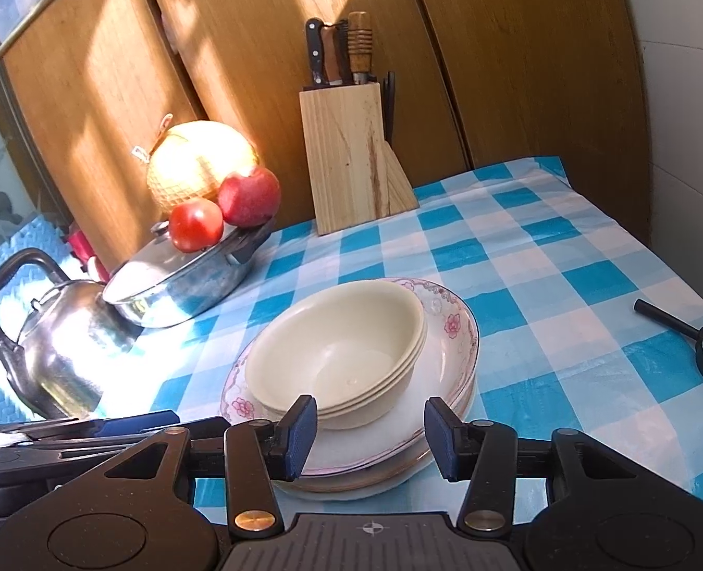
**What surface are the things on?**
They are on a surface covered with a blue-and-white checked cloth.

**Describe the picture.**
A robot gripper is in front of stacked cream bowls and floral plates on a checked cloth, with a kettle, a lidded pan topped with fruit, and a knife block behind.

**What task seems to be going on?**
Probably picking up or stacking bowls

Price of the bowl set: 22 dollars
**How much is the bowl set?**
The bowl set costs 22 dollars.

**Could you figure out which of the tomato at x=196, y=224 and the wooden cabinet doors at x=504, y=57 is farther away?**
The wooden cabinet doors.

